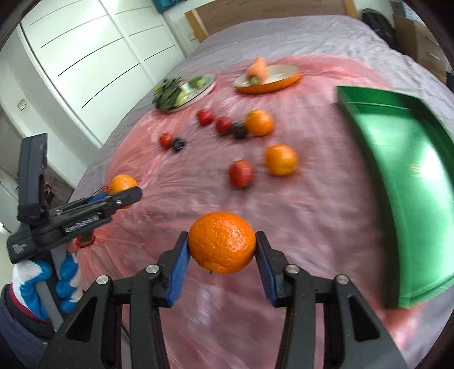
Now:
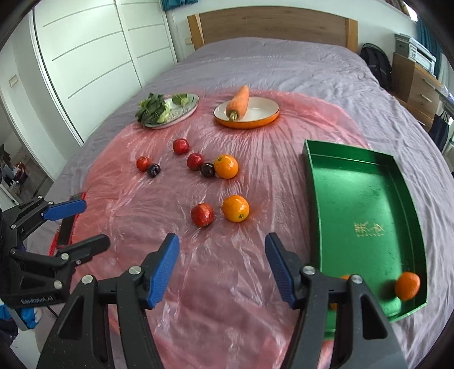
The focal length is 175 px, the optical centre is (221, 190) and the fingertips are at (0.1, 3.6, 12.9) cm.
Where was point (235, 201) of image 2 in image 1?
[279, 149]
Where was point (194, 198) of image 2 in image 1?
[228, 160]
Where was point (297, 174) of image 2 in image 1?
[338, 120]
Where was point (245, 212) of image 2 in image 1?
[293, 160]
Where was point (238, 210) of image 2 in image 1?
[284, 160]
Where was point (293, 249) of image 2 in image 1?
[356, 195]
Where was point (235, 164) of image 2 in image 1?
[269, 117]
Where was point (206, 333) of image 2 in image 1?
[258, 324]
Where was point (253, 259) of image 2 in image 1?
[312, 214]
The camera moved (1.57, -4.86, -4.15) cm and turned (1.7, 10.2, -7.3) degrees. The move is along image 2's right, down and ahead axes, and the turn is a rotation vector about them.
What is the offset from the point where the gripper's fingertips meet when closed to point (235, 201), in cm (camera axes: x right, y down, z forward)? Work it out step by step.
In image 1: (279, 149)
Lens distortion: small
Without the rotation = (279, 149) rotated by (-1.7, -10.2, 7.3) degrees = (250, 161)
Shift in y = 161 - 201 = -40 px
Pixels from centre = 161 - 190 = -29 px
Depth = (focal length × move down - pixels from centre × move ahead) / shift = (175 × (-4.86) - (-29) × (-4.15)) / (-40) = (-850.5 - 120.35) / (-40) = -970.85 / (-40) = 24.3 cm
Right of the camera = (x - centre x) × depth / focal length = (235 - 221) × 24.3 / 175 = 1.9 cm
Down from the camera = (y - centre y) × depth / focal length = (201 - 190) × 24.3 / 175 = 1.5 cm
Offset = (right, down, depth) - fingertips = (1.9, 1.5, 24.3) - (0.1, 3.6, 12.9) = (1.8, -2.1, 11.4) cm
If I closed now, would that point be between the fingertips? no
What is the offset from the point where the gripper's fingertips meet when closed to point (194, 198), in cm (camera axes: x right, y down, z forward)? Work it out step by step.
In image 1: (228, 160)
Lens distortion: small
Without the rotation = (228, 160) rotated by (-1.7, -10.2, 7.3) degrees = (200, 164)
Shift in y = 164 - 198 = -34 px
Pixels from centre = 164 - 190 = -26 px
Depth = (focal length × move down - pixels from centre × move ahead) / shift = (175 × (-4.86) - (-26) × (-4.15)) / (-34) = (-850.5 - 107.9) / (-34) = -958.4 / (-34) = 28.2 cm
Right of the camera = (x - centre x) × depth / focal length = (194 - 221) × 28.2 / 175 = -4.4 cm
Down from the camera = (y - centre y) × depth / focal length = (198 - 190) × 28.2 / 175 = 1.3 cm
Offset = (right, down, depth) - fingertips = (-4.4, 1.3, 28.2) - (0.1, 3.6, 12.9) = (-4.5, -2.3, 15.3) cm
If I closed now, would that point be between the fingertips? no
